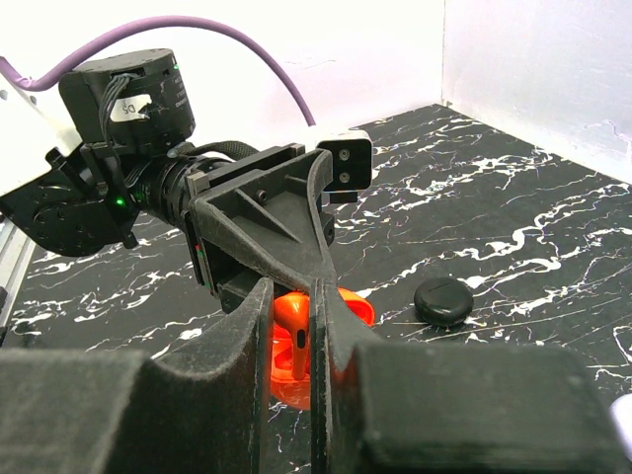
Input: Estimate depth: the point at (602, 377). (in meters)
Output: About 0.274 m.
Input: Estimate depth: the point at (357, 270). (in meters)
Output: About 0.402 m.
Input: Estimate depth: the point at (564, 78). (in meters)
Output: About 0.518 m.
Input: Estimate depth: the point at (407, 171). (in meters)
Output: About 0.551 m.
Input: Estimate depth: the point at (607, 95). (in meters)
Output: About 0.474 m.
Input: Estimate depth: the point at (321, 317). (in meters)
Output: About 0.100 m.
